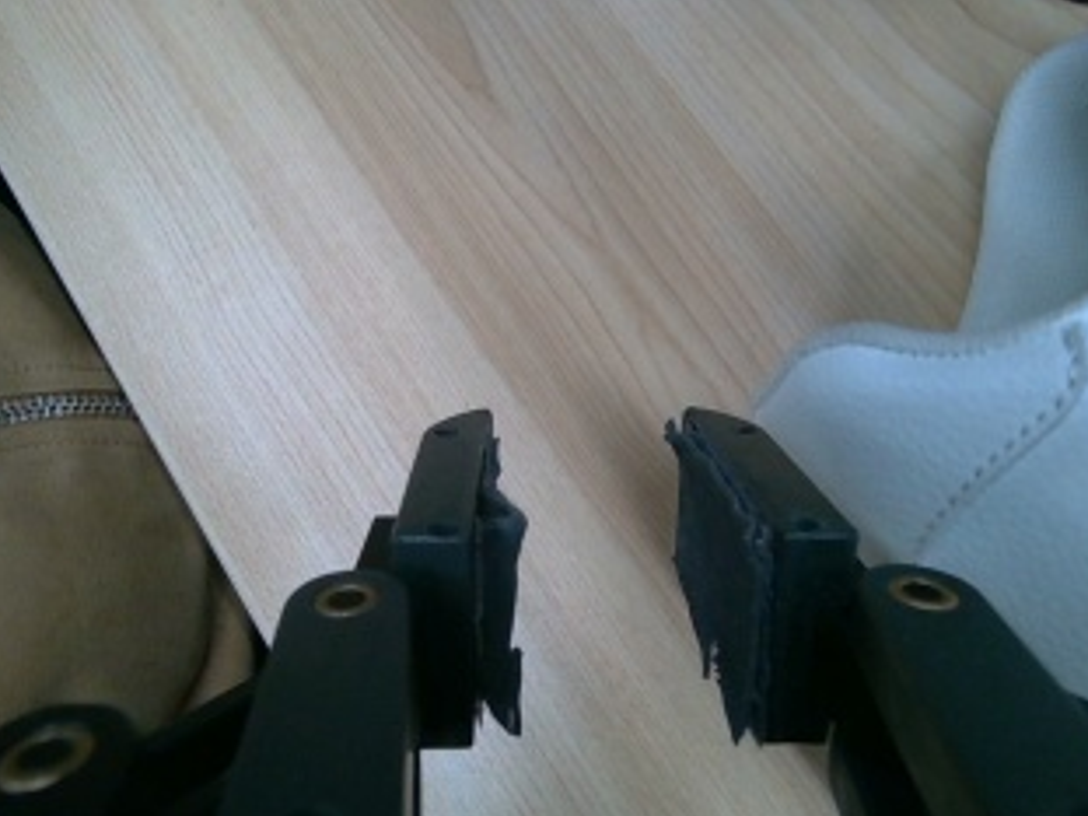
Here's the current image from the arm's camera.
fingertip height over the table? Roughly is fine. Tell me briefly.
I'd estimate 6 cm.
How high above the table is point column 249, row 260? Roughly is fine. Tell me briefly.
Its height is 0 cm.
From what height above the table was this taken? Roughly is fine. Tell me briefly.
It's 18 cm up.
